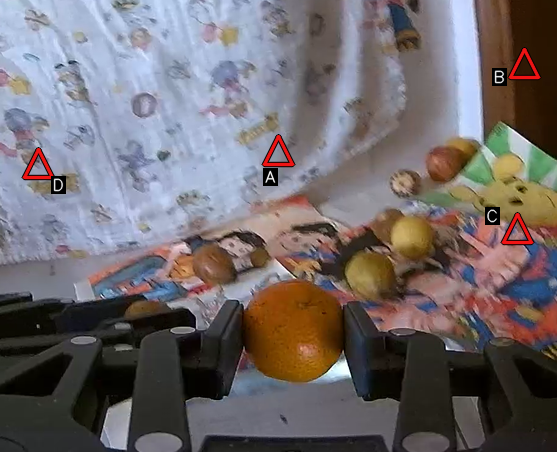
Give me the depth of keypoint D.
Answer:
566 mm
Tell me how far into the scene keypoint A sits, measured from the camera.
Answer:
685 mm
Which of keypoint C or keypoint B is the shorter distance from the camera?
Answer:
keypoint C
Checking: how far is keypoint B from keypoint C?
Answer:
356 mm
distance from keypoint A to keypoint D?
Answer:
354 mm
